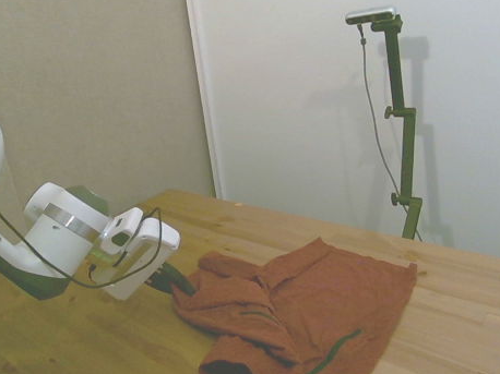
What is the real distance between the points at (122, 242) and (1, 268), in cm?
20.4
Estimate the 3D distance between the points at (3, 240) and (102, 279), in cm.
27.6
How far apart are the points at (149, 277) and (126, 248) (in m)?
0.094
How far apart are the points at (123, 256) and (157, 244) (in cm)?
6.9
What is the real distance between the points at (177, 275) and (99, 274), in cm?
14.7
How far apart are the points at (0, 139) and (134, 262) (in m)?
0.358
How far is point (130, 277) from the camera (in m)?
0.810
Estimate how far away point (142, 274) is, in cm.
80.3
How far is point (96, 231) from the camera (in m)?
0.682
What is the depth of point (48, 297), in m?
0.642
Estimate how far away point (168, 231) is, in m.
0.773
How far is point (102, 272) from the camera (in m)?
0.811
